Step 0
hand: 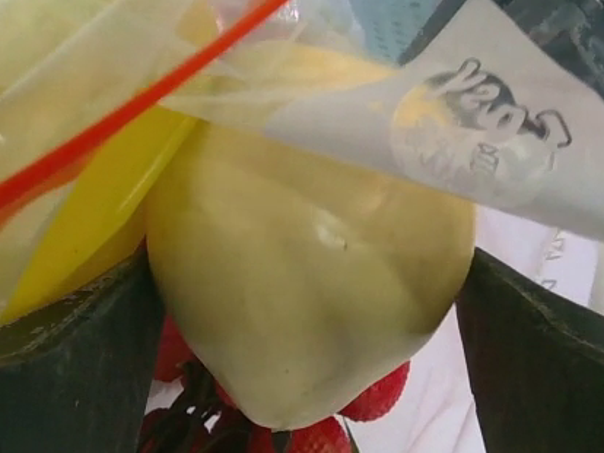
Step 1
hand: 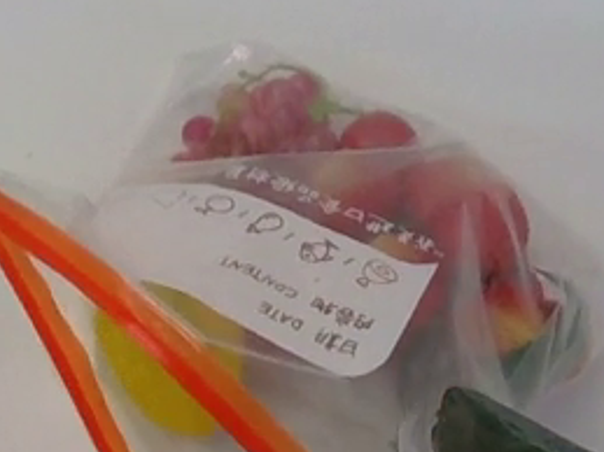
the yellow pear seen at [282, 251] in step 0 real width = 6.5 centimeters
